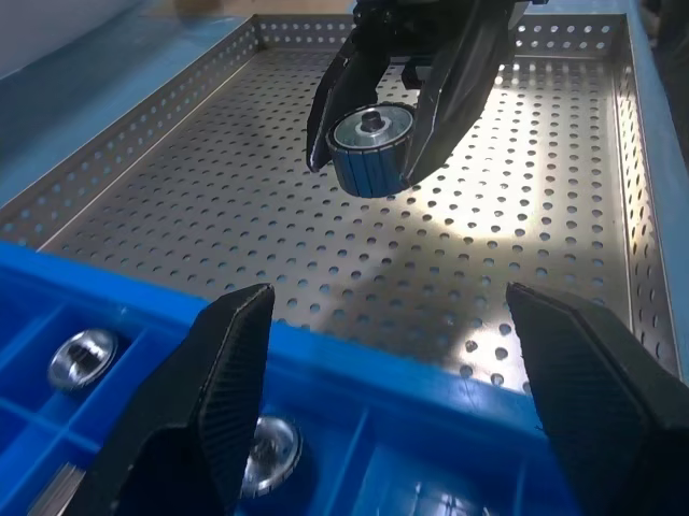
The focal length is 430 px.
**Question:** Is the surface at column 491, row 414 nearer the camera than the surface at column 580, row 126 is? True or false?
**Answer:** true

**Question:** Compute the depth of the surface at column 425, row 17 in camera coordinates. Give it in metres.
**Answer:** approximately 0.176 meters

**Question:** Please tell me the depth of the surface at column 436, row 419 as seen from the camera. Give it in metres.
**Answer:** approximately 0.145 meters

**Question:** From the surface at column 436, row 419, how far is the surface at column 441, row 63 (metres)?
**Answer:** approximately 0.129 meters

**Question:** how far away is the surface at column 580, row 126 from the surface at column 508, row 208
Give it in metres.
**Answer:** approximately 0.119 meters

